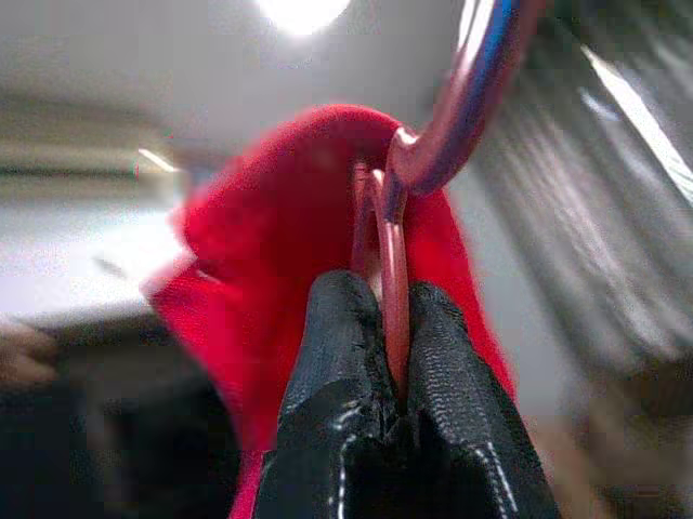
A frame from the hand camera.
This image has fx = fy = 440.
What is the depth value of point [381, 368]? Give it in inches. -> 2.5 inches.
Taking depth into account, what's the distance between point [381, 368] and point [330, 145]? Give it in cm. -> Around 6.6 centimetres, point to point.
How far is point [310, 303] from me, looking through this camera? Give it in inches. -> Around 3.1 inches.
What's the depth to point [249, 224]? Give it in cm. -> Around 11.6 centimetres.
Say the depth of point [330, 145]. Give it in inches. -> Its depth is about 4.4 inches.
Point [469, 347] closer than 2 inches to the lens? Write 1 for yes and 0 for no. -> 0
